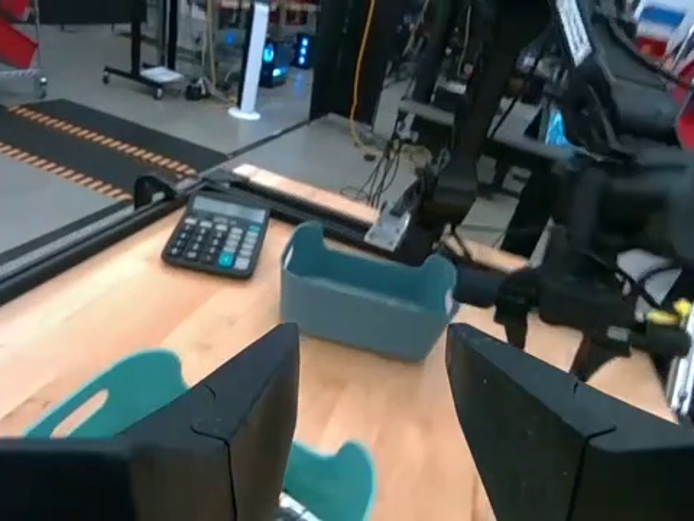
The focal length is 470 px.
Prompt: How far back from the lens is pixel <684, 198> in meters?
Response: 0.31 m

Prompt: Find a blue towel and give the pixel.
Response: blue towel not found

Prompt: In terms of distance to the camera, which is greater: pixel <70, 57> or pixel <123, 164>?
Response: pixel <70, 57>

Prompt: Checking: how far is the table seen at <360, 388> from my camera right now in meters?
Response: 0.48 m

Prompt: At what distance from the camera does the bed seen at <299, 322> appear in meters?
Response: not found

